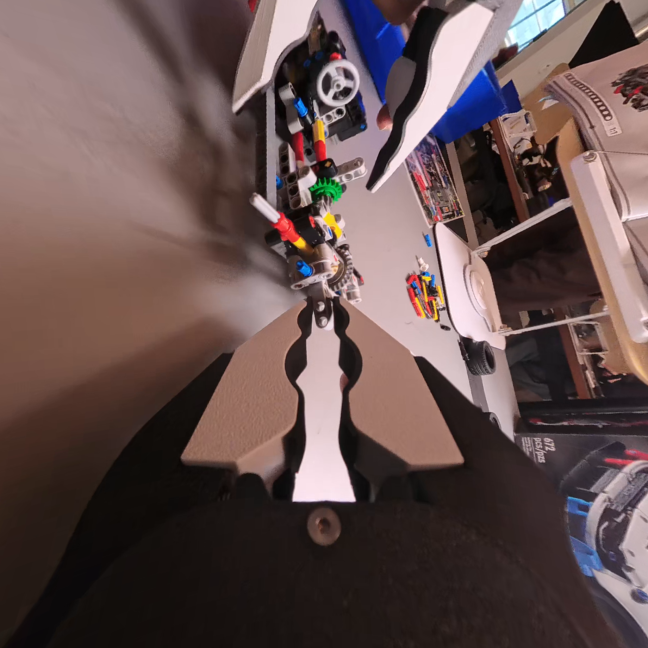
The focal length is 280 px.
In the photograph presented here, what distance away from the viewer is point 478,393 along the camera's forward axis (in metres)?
0.363

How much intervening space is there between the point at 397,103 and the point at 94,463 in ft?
0.806

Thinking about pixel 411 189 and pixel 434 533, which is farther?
pixel 411 189

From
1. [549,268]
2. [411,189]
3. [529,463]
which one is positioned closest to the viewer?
[529,463]

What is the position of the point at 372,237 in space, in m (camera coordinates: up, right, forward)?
(0.084, 0.047, 0.274)

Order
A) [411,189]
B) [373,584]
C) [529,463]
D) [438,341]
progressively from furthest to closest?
[411,189]
[438,341]
[529,463]
[373,584]

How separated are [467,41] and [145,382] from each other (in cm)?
22.7

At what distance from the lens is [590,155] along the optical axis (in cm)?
31.3

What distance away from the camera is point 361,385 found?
0.273ft

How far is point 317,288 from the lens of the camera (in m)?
0.143

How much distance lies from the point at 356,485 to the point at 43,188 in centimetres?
21.1

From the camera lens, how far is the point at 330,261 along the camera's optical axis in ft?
0.462

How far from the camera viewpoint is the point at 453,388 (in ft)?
0.269

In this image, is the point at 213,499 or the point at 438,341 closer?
the point at 213,499

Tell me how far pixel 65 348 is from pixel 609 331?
5.988ft

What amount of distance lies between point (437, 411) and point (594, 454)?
435 mm

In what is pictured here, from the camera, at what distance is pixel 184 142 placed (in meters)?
0.157

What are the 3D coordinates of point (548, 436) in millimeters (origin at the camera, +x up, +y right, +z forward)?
(-156, 312, 390)

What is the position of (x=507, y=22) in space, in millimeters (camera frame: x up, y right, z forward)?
(154, 93, 146)

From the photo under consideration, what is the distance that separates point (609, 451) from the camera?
0.343 m

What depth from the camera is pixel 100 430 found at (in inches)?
4.06

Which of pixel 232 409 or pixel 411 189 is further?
pixel 411 189

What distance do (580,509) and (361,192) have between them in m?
0.447
